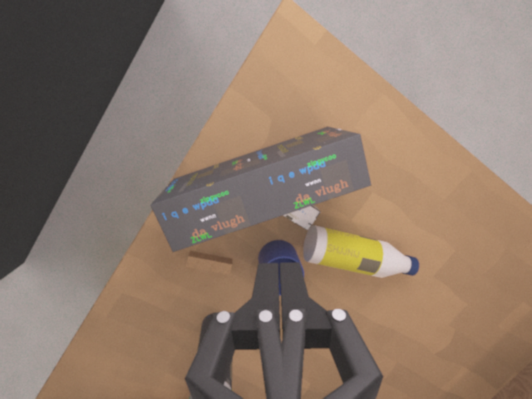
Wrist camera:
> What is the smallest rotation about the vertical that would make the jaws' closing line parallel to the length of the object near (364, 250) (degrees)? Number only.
18
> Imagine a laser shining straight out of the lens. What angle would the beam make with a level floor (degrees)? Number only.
72
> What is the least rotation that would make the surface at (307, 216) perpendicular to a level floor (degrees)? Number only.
90
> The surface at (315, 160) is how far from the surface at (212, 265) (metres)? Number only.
0.24
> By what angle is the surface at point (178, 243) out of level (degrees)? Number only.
0
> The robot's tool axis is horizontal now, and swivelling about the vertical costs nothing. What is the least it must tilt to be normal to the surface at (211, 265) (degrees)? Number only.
89
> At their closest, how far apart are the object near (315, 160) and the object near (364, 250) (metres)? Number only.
0.07
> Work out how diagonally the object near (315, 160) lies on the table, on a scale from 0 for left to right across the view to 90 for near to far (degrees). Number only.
18
